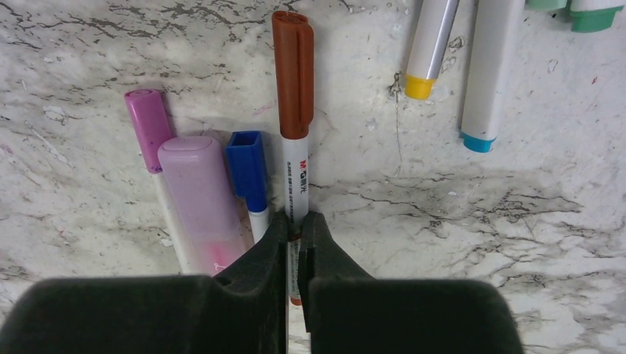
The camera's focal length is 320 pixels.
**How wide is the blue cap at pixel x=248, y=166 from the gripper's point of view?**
1.3 cm, roughly.

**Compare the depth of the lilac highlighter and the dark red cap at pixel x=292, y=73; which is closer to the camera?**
It's the dark red cap.

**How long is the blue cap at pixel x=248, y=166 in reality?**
Roughly 3.4 cm.

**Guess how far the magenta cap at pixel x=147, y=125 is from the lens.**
Depth: 11.6 cm.

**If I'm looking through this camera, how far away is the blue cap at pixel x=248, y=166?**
12.1 cm or so.

